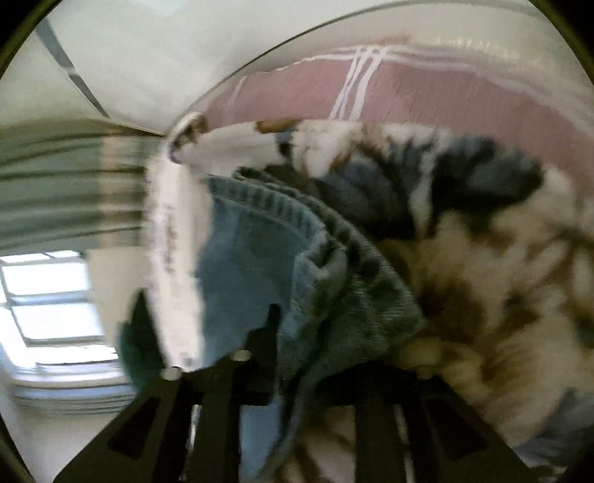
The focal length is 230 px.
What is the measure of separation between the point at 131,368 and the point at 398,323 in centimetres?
130.7

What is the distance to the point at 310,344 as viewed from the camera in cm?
8.3

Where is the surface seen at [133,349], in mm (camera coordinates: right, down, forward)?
(-879, 526, 920)

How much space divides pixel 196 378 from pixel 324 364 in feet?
0.158

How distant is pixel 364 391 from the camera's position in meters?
0.062

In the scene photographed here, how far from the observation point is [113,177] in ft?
3.287

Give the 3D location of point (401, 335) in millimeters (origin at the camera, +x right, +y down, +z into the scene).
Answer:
(38, 30, 72)

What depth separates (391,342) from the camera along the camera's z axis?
73 millimetres

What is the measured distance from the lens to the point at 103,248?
3.597 ft

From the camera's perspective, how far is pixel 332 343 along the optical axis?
79mm

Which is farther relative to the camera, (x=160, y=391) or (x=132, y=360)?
(x=132, y=360)

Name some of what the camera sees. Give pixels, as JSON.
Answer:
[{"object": "green curtain", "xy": [55, 185]}, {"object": "stitched hem", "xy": [334, 230]}, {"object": "bright window", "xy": [48, 297]}, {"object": "pants", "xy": [259, 268]}, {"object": "blanket", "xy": [482, 260]}]

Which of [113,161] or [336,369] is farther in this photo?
[113,161]

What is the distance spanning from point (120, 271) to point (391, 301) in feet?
5.858

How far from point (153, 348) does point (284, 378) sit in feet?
4.026

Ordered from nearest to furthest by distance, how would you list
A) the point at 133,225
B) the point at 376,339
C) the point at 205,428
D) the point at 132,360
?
the point at 205,428 < the point at 376,339 < the point at 132,360 < the point at 133,225

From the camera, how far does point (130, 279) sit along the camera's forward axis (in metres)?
1.365

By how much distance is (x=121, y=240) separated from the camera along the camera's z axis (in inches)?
46.00
